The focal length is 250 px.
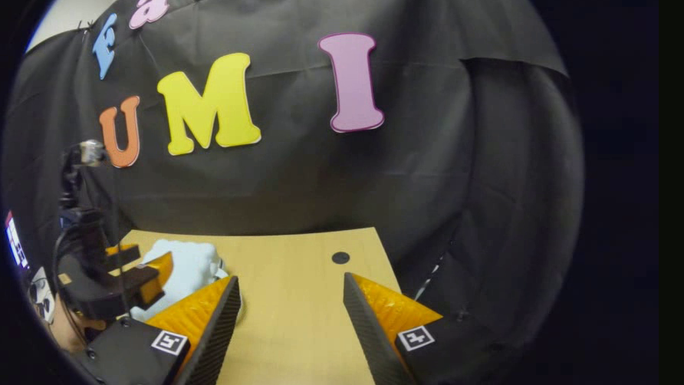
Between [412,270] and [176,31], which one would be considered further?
[412,270]

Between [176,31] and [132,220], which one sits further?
[132,220]

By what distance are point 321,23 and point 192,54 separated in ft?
1.381

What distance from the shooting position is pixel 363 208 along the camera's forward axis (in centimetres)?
84.2

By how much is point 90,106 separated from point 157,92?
43.0 centimetres

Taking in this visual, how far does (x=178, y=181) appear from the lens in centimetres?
73.5

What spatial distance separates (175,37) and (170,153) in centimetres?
48.0

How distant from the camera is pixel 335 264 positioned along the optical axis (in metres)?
0.719

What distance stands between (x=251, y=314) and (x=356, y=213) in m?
0.492

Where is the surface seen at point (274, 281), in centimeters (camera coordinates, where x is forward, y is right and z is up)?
(64.3, -17.8, -28.3)

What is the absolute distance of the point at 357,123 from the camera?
719 mm

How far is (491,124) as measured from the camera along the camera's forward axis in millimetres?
739

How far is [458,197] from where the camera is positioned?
88.0 cm

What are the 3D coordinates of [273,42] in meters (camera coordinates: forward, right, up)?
(0.602, -0.172, 0.504)

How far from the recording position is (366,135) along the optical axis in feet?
2.450

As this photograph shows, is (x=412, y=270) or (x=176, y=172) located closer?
(x=176, y=172)

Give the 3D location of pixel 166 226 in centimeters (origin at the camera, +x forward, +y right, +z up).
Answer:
(79.2, -66.9, -15.1)

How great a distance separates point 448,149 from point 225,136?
726mm

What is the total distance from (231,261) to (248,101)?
566 millimetres

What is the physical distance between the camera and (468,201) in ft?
2.991

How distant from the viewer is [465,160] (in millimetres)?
831
